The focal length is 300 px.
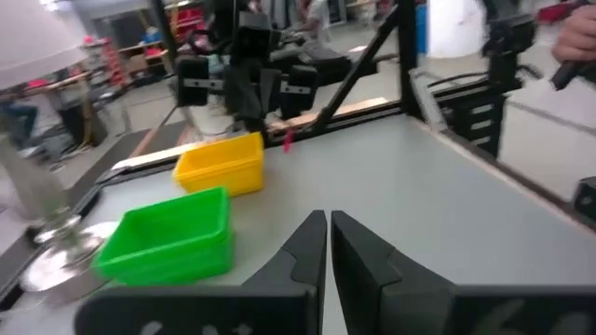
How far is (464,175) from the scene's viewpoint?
1.522 feet

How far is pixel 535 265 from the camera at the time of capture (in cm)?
30.6

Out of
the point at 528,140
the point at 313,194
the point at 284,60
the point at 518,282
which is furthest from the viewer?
the point at 528,140

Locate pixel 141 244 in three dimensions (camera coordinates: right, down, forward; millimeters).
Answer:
(-229, 106, 430)

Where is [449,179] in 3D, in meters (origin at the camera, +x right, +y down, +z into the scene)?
(0.229, 0.014, 0.463)

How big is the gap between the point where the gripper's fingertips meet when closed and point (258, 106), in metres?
0.284

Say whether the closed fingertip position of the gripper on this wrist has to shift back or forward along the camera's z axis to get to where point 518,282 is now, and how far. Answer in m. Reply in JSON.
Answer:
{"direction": "forward", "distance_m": 0.185}

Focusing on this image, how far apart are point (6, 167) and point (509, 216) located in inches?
24.10

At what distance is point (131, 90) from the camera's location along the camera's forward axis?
16.620ft

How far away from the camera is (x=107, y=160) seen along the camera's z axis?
332.7 cm

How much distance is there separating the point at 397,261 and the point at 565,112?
2995 mm

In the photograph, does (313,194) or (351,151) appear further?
(351,151)

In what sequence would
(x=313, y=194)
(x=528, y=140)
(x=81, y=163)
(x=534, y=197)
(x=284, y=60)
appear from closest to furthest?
(x=534, y=197)
(x=313, y=194)
(x=284, y=60)
(x=528, y=140)
(x=81, y=163)

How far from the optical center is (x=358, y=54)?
1.085 meters

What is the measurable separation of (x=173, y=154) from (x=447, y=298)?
0.828 meters

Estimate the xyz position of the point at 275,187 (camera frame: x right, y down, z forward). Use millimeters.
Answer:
(-46, 31, 546)

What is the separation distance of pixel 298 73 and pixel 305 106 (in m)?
0.051

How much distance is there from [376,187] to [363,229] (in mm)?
410

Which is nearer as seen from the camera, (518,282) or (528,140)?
(518,282)

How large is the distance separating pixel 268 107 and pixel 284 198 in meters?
0.180

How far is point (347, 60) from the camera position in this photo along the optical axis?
3.340 feet

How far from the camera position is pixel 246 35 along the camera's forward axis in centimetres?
38.0

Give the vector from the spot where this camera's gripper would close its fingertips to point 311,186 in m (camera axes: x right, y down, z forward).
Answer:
(0.009, 0.009, 0.415)

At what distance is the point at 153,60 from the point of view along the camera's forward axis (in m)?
4.883

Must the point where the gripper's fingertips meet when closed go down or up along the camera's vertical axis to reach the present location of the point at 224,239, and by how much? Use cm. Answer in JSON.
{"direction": "down", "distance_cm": 6.3}

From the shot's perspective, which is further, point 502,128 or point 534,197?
point 502,128

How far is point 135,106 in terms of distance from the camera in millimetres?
5162
